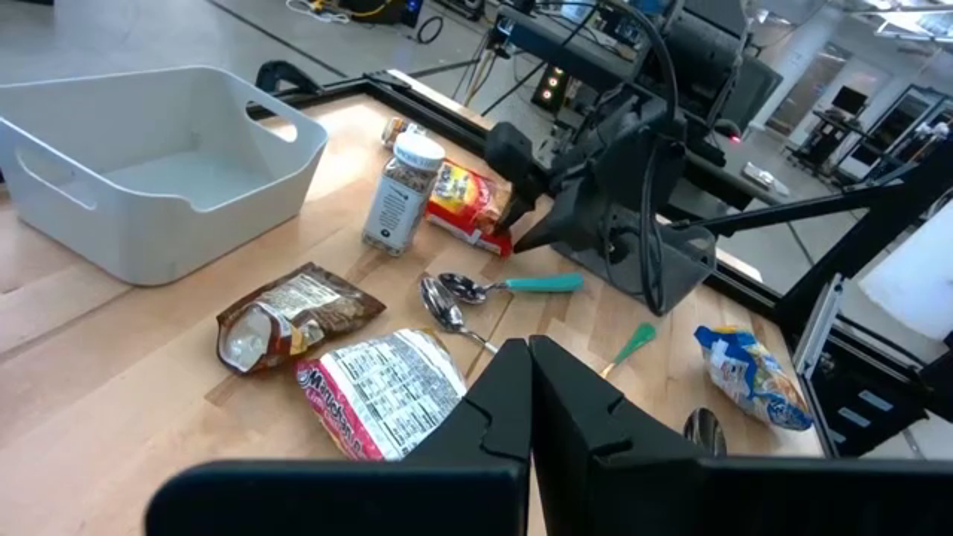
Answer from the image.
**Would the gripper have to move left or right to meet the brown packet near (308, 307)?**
Left.

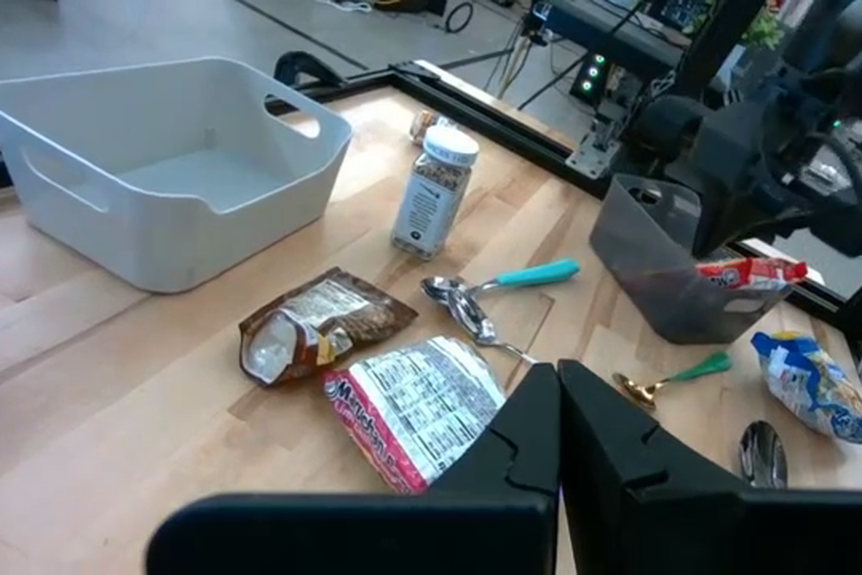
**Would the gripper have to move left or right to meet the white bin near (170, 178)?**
Left.

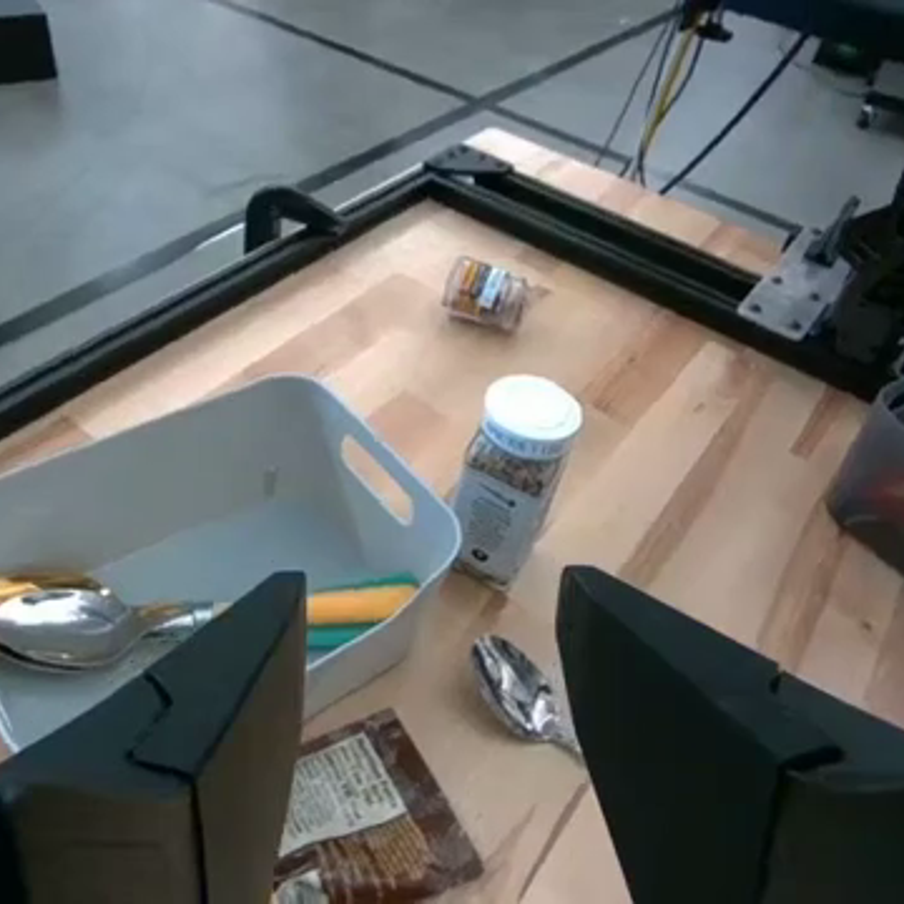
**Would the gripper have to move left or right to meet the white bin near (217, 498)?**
Left.

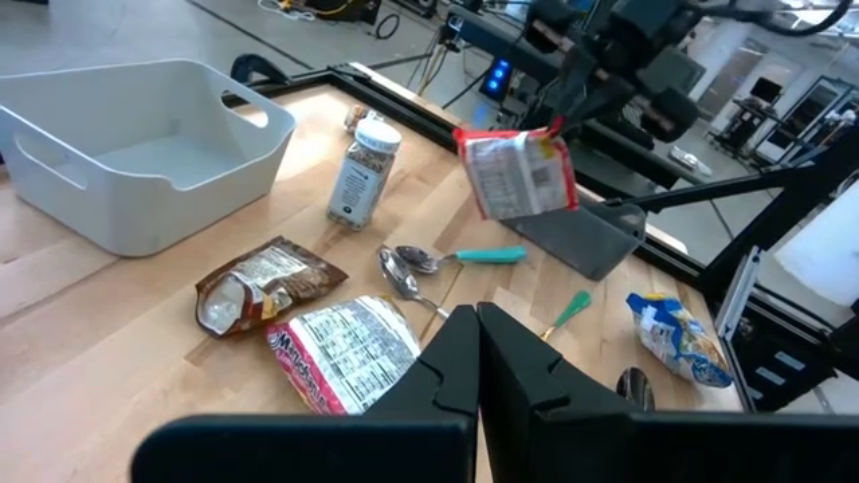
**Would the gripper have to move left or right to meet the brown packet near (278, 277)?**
Left.

